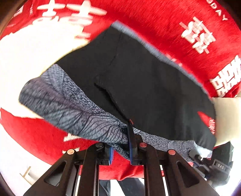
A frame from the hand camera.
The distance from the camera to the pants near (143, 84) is 19.7 cm.
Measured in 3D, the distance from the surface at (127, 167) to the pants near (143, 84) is 19.9 cm.
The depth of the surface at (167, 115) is 19.8 cm.
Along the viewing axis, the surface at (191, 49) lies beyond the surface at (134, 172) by 9.7 cm.
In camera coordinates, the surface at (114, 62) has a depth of 18.1 cm.
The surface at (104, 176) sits 16.9 cm from the camera.
